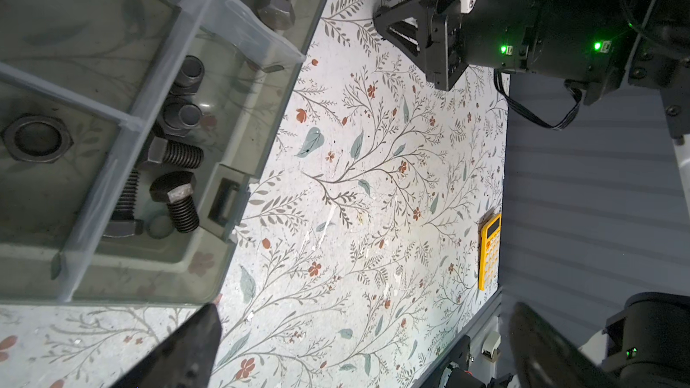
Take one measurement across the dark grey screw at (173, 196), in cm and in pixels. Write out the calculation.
Real size ≈ 3.5 cm
Endpoints: (171, 172), (177, 230)
Size in pixels = √((177 - 171)² + (230 - 172)²) = 58 px
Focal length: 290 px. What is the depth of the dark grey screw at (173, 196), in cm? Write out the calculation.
Depth = focal length × real size / size in pixels = 290 × 3.5 / 58 = 17.5 cm
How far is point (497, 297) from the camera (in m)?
0.714
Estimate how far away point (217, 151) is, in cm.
20.6
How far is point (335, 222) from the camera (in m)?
0.296
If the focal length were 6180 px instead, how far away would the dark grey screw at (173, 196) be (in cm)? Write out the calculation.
Depth = focal length × real size / size in pixels = 6180 × 3.5 / 58 = 372.9 cm
